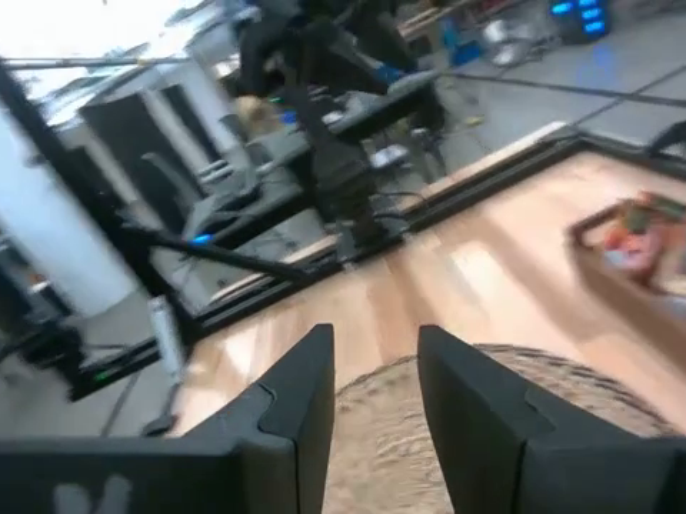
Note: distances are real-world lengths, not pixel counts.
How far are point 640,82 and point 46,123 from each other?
347.1 centimetres

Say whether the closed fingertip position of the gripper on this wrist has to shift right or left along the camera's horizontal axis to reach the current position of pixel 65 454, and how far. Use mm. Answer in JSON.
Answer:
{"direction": "left", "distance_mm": 29}

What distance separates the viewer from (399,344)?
54.3cm

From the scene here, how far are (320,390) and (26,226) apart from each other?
177.76 inches

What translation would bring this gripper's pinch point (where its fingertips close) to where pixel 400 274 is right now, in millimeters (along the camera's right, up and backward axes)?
(76, -7, -573)

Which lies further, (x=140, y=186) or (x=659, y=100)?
(x=140, y=186)

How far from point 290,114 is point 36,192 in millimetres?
3876

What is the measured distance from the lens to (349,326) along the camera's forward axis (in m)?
0.631

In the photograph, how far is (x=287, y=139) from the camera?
125.8 cm

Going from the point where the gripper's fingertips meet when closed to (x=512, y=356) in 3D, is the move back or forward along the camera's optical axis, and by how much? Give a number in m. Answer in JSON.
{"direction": "forward", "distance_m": 0.336}

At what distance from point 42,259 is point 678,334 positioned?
4.477m

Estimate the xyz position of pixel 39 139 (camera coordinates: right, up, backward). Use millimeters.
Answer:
(-446, 173, -668)

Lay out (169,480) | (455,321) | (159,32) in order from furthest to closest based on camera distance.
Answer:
(159,32), (455,321), (169,480)

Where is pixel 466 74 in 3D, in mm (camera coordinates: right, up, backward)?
(1276, 1884, -4830)

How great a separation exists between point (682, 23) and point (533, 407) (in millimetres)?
4726

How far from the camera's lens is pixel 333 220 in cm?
77.5

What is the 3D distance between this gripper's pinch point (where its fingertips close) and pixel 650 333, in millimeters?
363

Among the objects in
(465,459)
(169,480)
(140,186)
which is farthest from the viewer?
(140,186)

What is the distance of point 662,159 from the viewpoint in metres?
0.581

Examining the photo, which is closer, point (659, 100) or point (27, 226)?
point (659, 100)

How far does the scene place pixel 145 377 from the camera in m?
0.802

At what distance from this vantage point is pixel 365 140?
1.122 metres

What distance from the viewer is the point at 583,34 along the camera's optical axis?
13.822 feet

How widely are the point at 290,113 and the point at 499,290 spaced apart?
40.1cm

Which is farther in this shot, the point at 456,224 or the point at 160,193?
the point at 160,193

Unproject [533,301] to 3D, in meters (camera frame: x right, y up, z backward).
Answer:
(0.202, -0.048, -0.497)

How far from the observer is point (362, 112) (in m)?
1.110
